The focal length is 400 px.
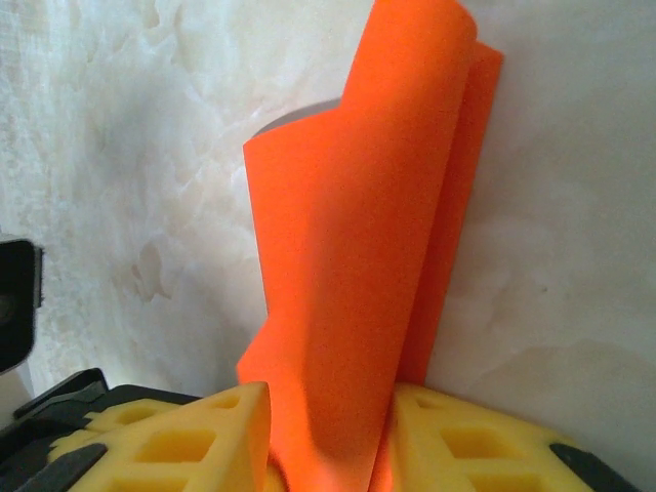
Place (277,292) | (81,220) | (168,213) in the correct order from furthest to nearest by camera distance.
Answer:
(81,220) → (168,213) → (277,292)

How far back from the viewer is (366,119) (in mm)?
77

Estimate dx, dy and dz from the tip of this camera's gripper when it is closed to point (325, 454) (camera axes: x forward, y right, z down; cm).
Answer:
(0.6, -0.1, 1.5)

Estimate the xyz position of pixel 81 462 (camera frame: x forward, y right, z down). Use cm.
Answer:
(5.9, -3.7, 3.2)

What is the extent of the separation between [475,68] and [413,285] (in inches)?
1.63

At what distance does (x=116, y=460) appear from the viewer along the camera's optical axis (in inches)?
2.37

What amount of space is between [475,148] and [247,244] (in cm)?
7.9

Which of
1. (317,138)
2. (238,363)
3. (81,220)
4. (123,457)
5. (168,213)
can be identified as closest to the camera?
(123,457)

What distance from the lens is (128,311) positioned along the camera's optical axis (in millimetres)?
222

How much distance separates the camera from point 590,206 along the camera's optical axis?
0.202 ft

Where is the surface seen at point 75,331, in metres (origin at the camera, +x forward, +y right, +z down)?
(0.324, -0.205, 0.066)

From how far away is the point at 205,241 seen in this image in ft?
0.49

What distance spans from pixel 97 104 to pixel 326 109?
16.9 cm

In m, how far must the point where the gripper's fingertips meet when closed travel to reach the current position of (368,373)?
0.01

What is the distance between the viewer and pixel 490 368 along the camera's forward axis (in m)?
0.08

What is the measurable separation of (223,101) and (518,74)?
9.0 cm

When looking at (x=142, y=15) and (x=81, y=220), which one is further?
(x=81, y=220)

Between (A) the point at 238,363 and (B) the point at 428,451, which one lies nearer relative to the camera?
(B) the point at 428,451

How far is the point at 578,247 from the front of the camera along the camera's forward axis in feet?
0.21

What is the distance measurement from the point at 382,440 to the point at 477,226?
0.05 m

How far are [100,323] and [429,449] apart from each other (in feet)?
0.86

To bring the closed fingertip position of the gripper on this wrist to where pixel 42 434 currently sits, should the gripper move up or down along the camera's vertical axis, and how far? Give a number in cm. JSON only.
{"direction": "down", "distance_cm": 2.3}

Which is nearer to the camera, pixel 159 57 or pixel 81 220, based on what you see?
pixel 159 57

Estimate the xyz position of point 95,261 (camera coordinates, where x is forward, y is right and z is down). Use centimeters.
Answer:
(25.3, -14.7, 0.7)

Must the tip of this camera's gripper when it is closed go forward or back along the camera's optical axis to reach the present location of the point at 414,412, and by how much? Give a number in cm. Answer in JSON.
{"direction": "back", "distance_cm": 1.8}

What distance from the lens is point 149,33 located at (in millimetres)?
156

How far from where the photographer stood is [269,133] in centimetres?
10.9
